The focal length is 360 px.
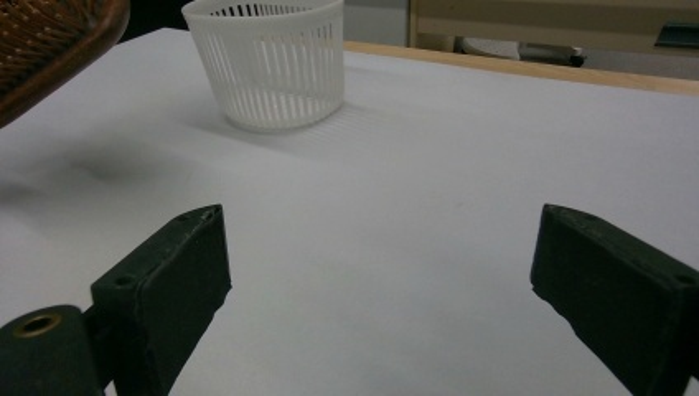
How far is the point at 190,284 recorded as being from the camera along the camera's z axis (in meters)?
0.07

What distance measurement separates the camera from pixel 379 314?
17.4 centimetres

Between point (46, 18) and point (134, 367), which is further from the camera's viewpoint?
point (46, 18)

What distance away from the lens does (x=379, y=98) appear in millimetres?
354

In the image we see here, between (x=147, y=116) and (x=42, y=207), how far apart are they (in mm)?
138

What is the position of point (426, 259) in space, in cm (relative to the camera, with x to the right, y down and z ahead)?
(4.3, 3.4, 19.8)

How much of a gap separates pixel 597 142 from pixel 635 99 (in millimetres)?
90

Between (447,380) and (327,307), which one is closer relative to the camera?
(447,380)

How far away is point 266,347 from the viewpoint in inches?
6.53

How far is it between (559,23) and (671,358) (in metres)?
1.43

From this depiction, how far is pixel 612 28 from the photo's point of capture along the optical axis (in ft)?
3.69

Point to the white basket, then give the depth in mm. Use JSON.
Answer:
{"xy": [267, 61], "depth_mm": 275}

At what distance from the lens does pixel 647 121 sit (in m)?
0.29

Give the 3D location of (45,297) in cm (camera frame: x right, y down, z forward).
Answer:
(-16.7, 5.5, 19.6)

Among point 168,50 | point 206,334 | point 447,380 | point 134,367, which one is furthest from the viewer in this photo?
point 168,50

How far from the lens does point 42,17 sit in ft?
0.69

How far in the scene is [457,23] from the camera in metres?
1.34

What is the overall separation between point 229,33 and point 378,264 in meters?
0.20
